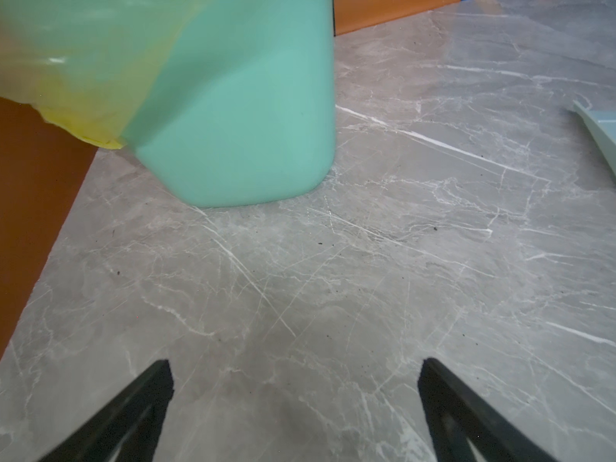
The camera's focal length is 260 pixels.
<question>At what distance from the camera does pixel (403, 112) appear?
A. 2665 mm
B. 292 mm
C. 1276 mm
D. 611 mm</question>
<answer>B. 292 mm</answer>
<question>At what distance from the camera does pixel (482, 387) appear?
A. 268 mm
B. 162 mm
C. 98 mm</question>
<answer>B. 162 mm</answer>
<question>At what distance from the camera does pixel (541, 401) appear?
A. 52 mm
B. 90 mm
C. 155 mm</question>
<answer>C. 155 mm</answer>
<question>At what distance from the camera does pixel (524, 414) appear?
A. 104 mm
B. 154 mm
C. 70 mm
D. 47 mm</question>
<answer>B. 154 mm</answer>
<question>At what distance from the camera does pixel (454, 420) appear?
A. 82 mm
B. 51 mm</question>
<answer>A. 82 mm</answer>
